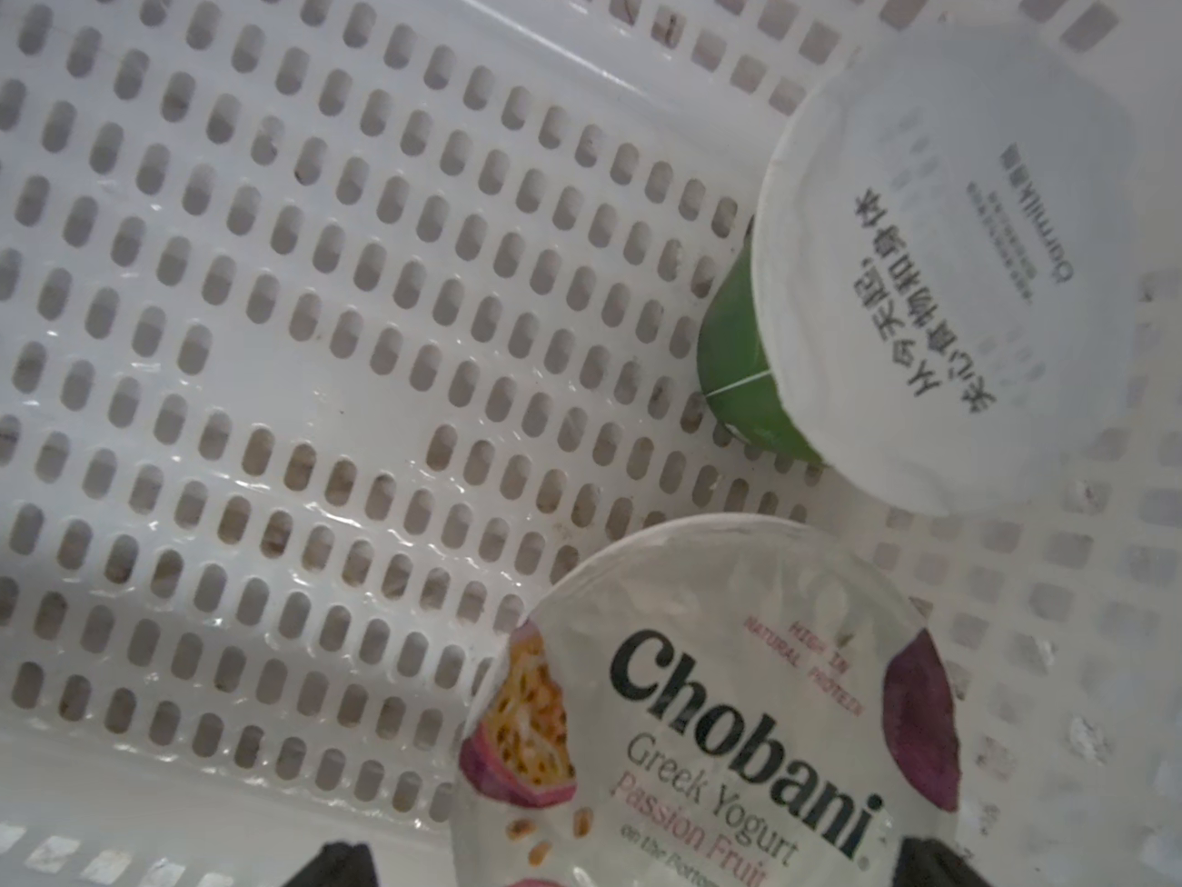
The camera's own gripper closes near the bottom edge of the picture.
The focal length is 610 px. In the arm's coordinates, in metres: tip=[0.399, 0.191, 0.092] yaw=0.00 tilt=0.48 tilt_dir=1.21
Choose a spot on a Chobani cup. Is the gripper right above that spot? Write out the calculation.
Chobani cup: at (703, 784)
Where the gripper would land: (631, 837)
Gap right in the image ~ 0.012 m
Gap up in the image ~ 0.007 m
Image right, in the arm's axes = (cos(yaw), sin(yaw)) = (cos(0.00), sin(0.00)) = (1.000, 0.000)
Image up, in the arm's axes = (-sin(yaw), cos(yaw)) = (0.000, 1.000)
Move = gap right * image right + gap up * image up = 0.012 * (1.000, 0.000) + 0.007 * (0.000, 1.000) = (0.012, 0.007) m
New position = tip + move = (0.399, 0.191) + (0.012, 0.007) = (0.411, 0.198) m
Distance to move = sqrt(0.012**2 + 0.007**2) = 0.014 m
Lined up (within 0.02 m)? 0.014 < 0.02, so yes
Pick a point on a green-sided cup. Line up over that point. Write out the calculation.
Green-sided cup: at (914, 312)
Where the gripper would land: (631, 837)
Gap right in the image ~ 0.040 m
Gap up in the image ~ 0.081 m
Image right, in the arm's axes = (cos(yaw), sin(yaw)) = (cos(0.00), sin(0.00)) = (1.000, 0.000)
Image up, in the arm's axes = (-sin(yaw), cos(yaw)) = (0.000, 1.000)
Move = gap right * image right + gap up * image up = 0.040 * (1.000, 0.000) + 0.081 * (0.000, 1.000) = (0.040, 0.081) m
New position = tip + move = (0.399, 0.191) + (0.040, 0.081) = (0.439, 0.272) m
Distance to move = sqrt(0.040**2 + 0.081**2) = 0.090 m
Lined up to begin with (within 0.02 m)? 0.090 >= 0.02, so no
